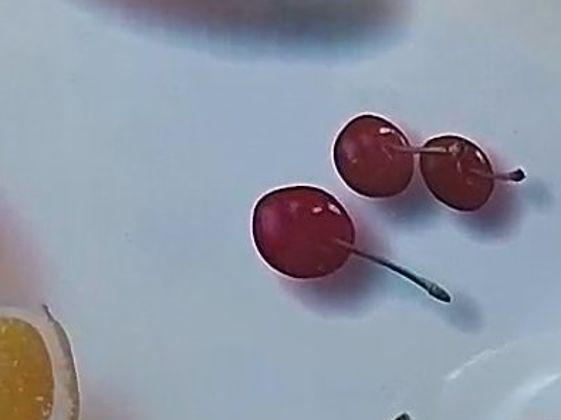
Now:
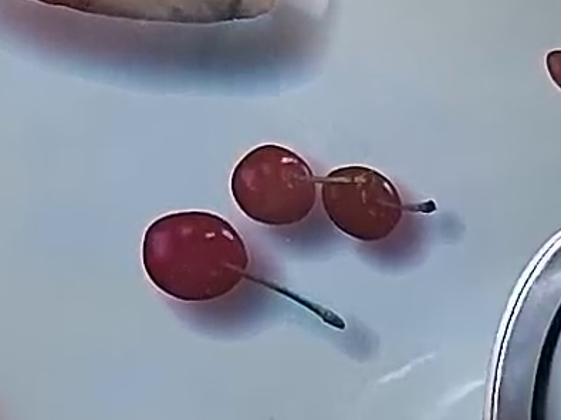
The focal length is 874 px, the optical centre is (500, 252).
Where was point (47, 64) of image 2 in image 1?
[139, 33]
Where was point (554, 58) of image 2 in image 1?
out of view
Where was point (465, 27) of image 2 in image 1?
out of view
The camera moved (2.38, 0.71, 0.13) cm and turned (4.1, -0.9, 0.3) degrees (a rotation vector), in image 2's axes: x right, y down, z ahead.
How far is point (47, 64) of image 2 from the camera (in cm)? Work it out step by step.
Same point in image 1: (139, 33)
Lens distortion: too large to triangulate
Depth ≈ 15.2 cm
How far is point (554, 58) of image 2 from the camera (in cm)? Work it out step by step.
Same point in image 1: out of view, so can't triangulate
Depth ≈ 25.8 cm
